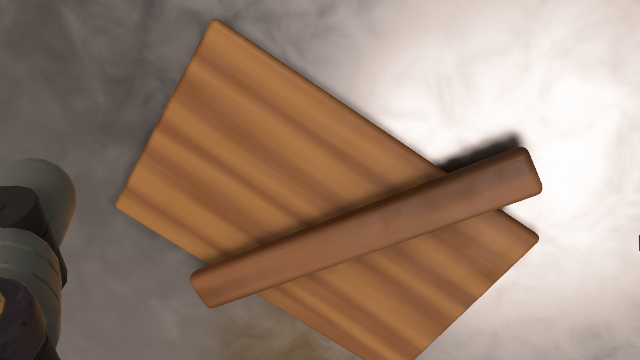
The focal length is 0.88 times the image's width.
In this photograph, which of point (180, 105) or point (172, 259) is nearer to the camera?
point (180, 105)

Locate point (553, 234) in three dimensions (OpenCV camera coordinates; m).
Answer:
(0.244, 0.057, 0.591)

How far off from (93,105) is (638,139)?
55.4 cm

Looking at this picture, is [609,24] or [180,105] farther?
[180,105]

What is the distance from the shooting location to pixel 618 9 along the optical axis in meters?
0.488

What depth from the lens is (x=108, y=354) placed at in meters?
0.780

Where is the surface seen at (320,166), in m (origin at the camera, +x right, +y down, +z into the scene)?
(0.001, -0.014, 0.587)

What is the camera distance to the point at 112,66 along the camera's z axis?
590mm

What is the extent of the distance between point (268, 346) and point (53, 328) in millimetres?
604

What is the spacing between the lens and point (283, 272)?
625mm

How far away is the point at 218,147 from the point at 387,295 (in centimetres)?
25.2

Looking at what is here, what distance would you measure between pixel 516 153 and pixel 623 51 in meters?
0.127

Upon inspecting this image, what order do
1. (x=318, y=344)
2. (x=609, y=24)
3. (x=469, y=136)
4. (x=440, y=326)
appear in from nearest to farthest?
(x=609, y=24), (x=469, y=136), (x=440, y=326), (x=318, y=344)

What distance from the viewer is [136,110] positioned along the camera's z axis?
608 mm

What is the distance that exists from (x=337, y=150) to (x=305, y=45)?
0.357 feet

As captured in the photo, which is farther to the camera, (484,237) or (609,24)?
(484,237)

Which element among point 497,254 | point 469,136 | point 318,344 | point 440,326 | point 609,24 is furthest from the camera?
point 318,344

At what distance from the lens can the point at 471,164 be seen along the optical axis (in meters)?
0.572

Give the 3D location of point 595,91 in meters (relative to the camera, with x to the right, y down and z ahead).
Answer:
(0.254, -0.082, 0.521)

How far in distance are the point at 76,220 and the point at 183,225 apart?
0.475ft

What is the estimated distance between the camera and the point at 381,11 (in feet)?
1.711

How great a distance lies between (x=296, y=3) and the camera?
20.90 inches

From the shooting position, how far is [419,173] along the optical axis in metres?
0.572
